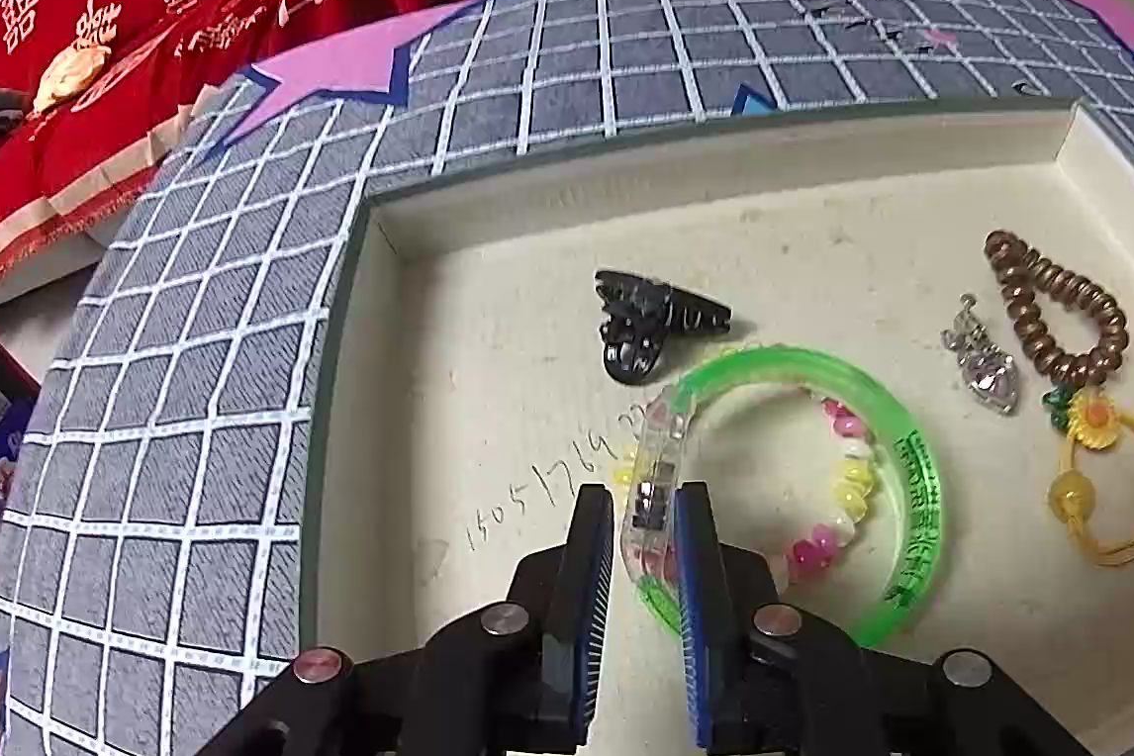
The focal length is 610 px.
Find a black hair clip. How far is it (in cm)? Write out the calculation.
Pixel: (641, 309)
Edges: (601, 328), (731, 315)
Size in the image = √((731 − 601)² + (328 − 315)²) = 131 px
Real size ≈ 3.7 cm
Distance from the camera = focal length × real size / size in the image = 610 × 3.7 / 131 = 17.2 cm
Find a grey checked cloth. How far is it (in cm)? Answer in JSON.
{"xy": [146, 550], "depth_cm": 15.4}
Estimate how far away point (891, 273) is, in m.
0.191
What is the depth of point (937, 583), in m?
0.133
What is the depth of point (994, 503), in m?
0.142
